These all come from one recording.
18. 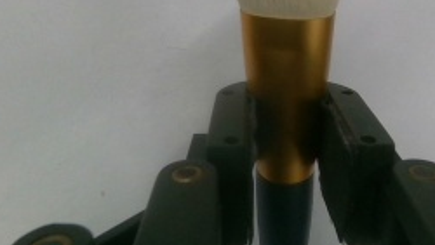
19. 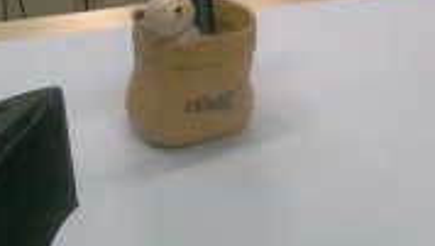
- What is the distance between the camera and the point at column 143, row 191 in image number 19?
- 31.3 cm
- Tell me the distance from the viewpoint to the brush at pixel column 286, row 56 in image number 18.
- 7.4 cm
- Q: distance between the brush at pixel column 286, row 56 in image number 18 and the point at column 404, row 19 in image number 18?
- 11.5 cm
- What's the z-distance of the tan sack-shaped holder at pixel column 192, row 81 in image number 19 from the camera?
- 32.0 cm
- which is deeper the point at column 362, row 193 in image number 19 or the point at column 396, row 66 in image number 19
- the point at column 396, row 66 in image number 19
